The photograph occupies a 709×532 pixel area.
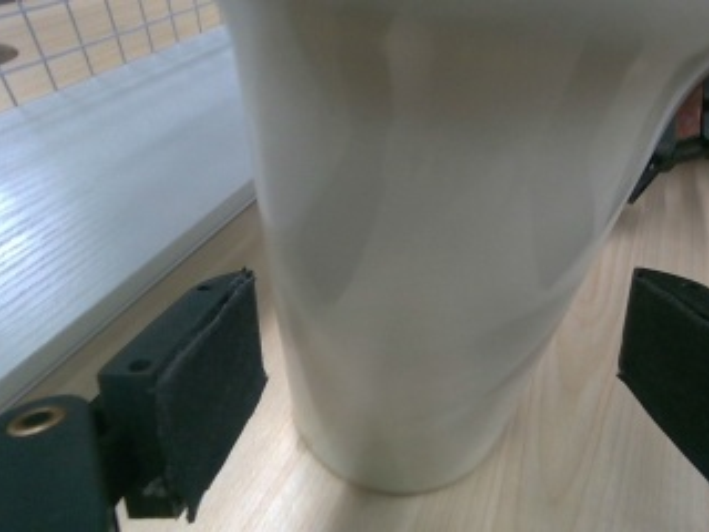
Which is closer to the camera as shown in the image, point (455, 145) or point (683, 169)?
point (455, 145)

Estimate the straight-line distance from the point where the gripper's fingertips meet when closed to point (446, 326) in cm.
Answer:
1.9

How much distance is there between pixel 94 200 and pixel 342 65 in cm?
20.3

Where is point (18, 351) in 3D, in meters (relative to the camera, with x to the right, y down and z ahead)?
(-0.112, 0.029, 0.171)

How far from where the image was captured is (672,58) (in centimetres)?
6.0

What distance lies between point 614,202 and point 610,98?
0.093ft

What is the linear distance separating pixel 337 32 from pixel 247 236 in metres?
0.184

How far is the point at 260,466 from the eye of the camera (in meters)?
0.158

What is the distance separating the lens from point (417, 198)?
75 mm

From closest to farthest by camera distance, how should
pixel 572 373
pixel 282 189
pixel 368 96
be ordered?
pixel 368 96, pixel 282 189, pixel 572 373

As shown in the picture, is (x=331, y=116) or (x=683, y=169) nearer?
(x=331, y=116)

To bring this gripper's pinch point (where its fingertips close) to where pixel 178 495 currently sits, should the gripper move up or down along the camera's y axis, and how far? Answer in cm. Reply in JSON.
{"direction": "down", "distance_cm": 2.5}

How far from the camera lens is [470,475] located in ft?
0.513

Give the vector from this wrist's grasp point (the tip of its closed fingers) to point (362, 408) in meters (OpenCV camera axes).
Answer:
(-0.017, 0.028, 0.008)

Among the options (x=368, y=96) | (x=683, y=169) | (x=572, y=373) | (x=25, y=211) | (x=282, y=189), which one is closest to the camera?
(x=368, y=96)

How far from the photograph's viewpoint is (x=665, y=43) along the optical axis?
0.057 m

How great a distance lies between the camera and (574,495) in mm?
152

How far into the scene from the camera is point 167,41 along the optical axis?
15.85 inches

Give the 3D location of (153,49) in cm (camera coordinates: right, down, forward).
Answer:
(-15.5, -16.9, 38.7)

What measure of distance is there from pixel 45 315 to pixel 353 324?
0.138 m

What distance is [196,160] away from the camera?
256 millimetres

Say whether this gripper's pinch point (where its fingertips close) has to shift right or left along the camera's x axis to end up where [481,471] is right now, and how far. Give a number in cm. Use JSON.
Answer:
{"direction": "right", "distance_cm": 2.4}

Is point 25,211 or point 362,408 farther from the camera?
point 25,211

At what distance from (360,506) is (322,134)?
12.1 centimetres

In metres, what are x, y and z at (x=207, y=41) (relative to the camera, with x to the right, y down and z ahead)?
(-0.110, -0.170, 0.372)

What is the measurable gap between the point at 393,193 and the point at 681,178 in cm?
30.3

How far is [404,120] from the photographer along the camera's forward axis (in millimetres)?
67
